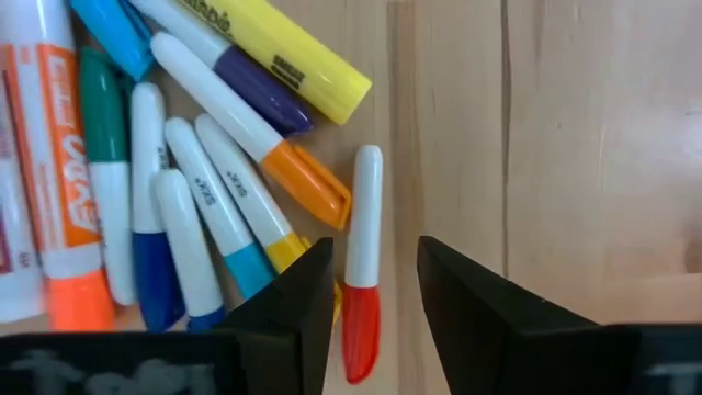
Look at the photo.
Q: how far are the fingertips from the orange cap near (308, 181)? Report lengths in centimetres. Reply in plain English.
The orange cap near (308, 181) is located 3.9 centimetres from the end effector's fingertips.

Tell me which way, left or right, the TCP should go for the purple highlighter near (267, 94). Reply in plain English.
Relative to my fingers, the purple highlighter near (267, 94) is on my left.

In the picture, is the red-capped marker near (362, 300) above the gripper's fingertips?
No.

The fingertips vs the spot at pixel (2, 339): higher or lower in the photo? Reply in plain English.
In the photo, the fingertips appear higher than the spot at pixel (2, 339).

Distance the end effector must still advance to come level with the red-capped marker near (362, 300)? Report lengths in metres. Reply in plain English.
The fingertips would come level with the red-capped marker near (362, 300) after a forward move of 0.014 metres.

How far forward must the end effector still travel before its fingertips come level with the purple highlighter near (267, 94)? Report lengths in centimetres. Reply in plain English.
The along-axis distance from the fingertips to the purple highlighter near (267, 94) works out to 3.1 centimetres.

